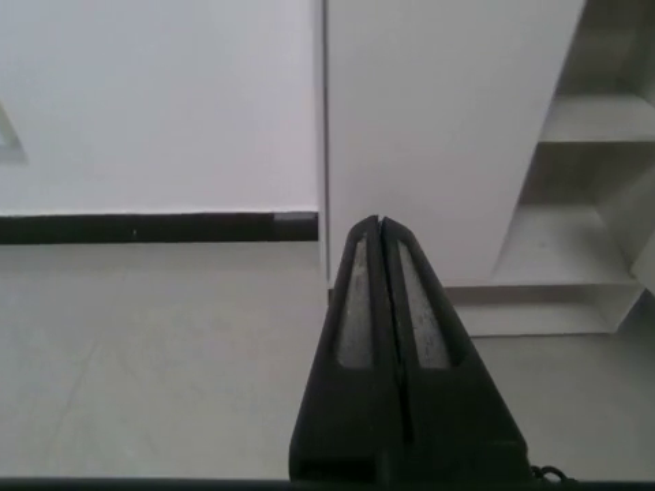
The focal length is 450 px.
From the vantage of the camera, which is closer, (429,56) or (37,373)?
(429,56)

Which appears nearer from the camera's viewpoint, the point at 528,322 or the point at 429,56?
the point at 429,56

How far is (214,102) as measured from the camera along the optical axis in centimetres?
79.9

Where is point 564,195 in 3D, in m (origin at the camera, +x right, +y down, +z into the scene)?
(0.472, -0.099, 0.864)

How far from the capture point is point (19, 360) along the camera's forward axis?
781 millimetres

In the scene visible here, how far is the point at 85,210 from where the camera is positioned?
3.060 feet

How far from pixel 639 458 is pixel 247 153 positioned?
0.85 metres

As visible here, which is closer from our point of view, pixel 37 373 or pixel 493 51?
pixel 493 51

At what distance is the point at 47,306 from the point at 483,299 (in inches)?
33.34

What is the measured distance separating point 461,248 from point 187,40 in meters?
0.56

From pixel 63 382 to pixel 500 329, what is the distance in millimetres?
783

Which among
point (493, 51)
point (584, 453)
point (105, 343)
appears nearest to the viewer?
point (493, 51)

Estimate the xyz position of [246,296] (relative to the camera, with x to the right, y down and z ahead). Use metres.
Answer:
(-0.161, 0.102, 0.883)

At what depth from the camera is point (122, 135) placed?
836 mm

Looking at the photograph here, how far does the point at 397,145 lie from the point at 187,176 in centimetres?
50.2

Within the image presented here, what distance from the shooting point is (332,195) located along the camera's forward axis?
58.9 cm

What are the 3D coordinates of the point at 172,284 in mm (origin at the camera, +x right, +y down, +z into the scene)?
(-313, 79, 904)

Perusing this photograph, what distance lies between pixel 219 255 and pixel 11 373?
0.41 m

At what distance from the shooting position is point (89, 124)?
82.2 centimetres

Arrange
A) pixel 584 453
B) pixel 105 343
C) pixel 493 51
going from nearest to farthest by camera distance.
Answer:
pixel 493 51 → pixel 584 453 → pixel 105 343

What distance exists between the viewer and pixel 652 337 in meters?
0.83

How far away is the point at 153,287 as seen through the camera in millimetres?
898

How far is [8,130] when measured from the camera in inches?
32.18
